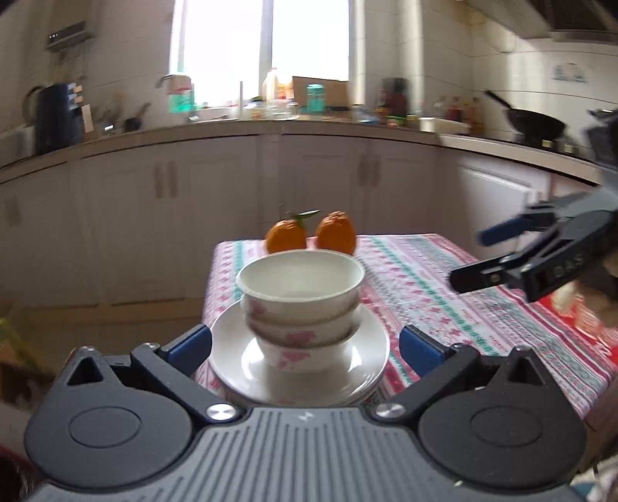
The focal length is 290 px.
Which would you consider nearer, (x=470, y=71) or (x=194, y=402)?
(x=194, y=402)

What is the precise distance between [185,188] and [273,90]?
74.8 cm

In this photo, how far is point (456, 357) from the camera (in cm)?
8.7

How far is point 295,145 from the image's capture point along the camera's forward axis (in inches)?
41.68

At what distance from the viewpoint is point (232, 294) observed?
1.398 ft

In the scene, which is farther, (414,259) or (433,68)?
(433,68)

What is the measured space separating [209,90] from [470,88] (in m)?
1.563

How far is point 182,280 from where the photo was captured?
1.167 metres

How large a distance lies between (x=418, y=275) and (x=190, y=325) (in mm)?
1041

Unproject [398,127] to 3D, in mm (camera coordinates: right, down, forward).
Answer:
(390, -561, 1089)

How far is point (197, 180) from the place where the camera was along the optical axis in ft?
3.336

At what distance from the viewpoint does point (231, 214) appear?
110.9 cm

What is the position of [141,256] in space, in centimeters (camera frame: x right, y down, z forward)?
(-68.9, -1.5, 107.2)

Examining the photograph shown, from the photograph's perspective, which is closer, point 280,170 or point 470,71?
point 280,170

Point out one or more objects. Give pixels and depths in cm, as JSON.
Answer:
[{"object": "counter", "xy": [515, 149], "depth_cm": 73.9}]

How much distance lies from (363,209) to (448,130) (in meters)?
0.603

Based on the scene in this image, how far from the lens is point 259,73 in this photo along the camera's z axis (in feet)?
4.554

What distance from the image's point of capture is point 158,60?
1.118 metres
